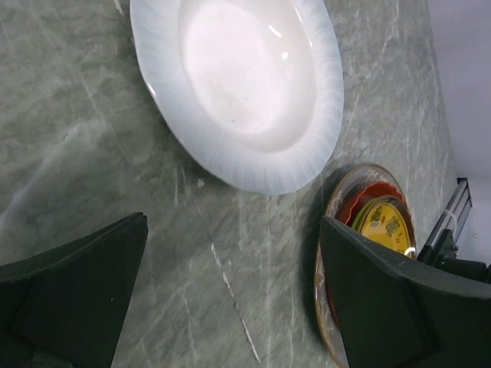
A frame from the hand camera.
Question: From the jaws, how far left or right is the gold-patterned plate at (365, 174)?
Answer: Right: 12.8 centimeters.

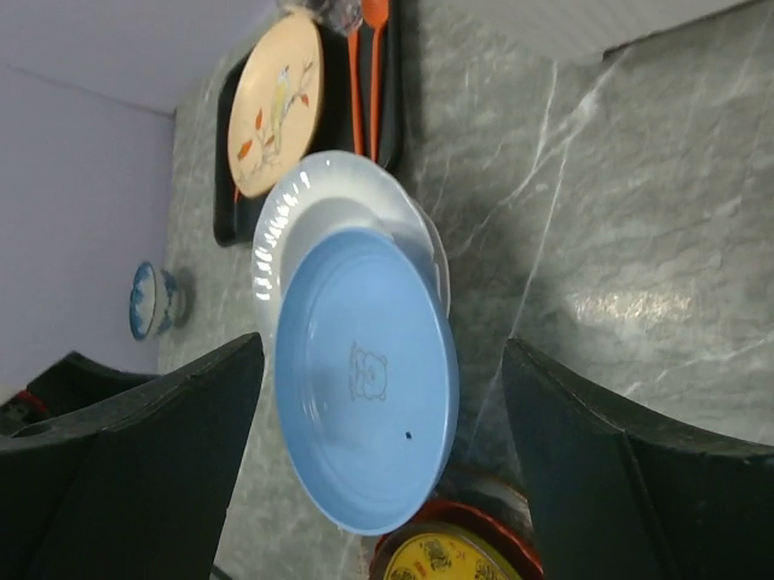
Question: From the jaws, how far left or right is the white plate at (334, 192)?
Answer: Left: 4.2 centimeters.

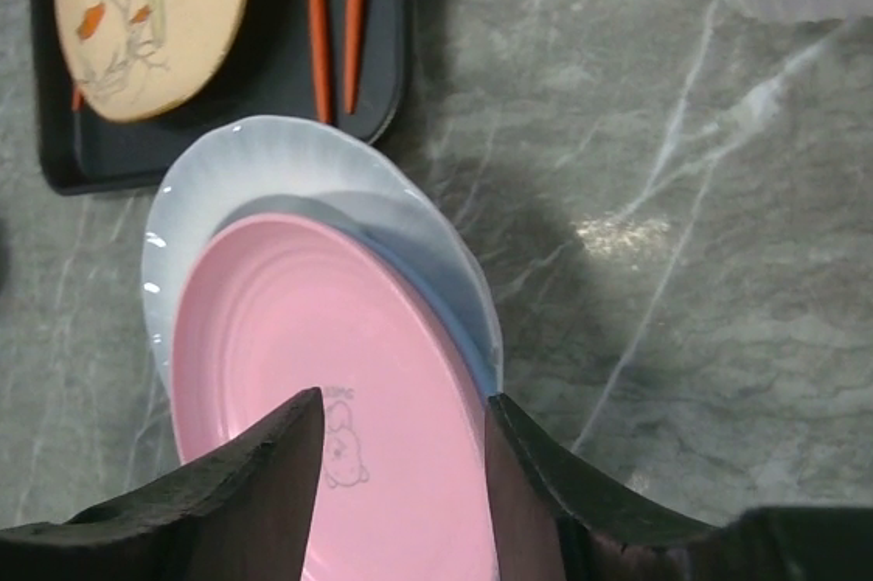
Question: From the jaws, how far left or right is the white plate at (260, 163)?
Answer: Left: 6.3 centimeters.

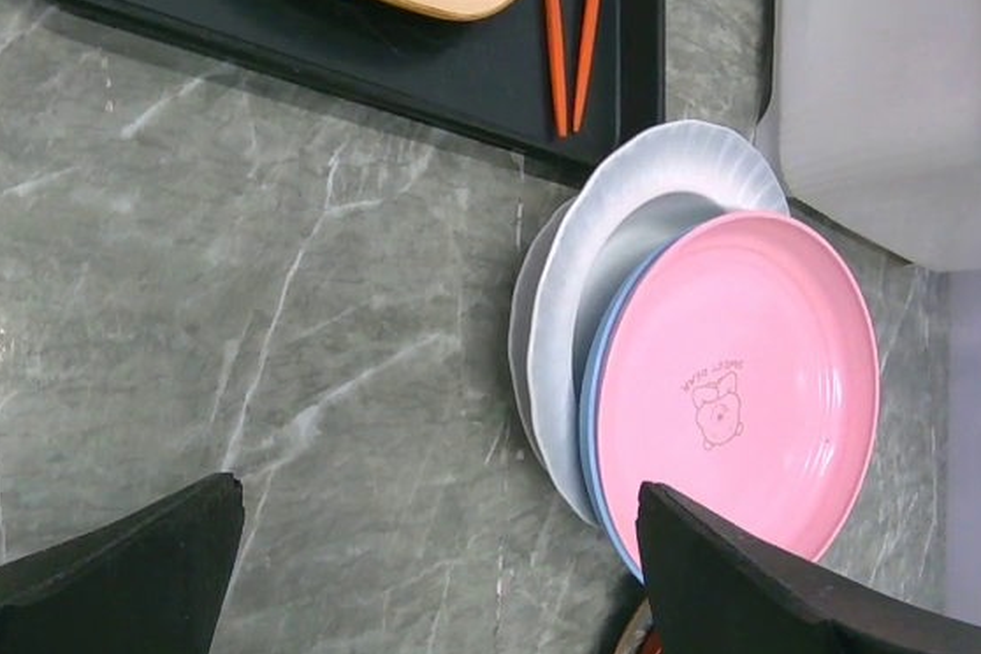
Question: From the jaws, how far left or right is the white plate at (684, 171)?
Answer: Right: 10.7 centimeters.

